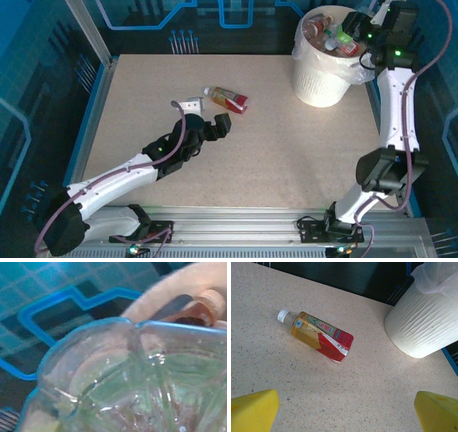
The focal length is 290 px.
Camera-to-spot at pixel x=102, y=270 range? 39.6 cm
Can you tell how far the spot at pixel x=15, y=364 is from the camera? 57.5 cm
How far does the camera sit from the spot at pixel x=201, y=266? 29.1 cm
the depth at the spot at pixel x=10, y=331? 50.6 cm
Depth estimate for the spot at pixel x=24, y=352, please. 54.6 cm
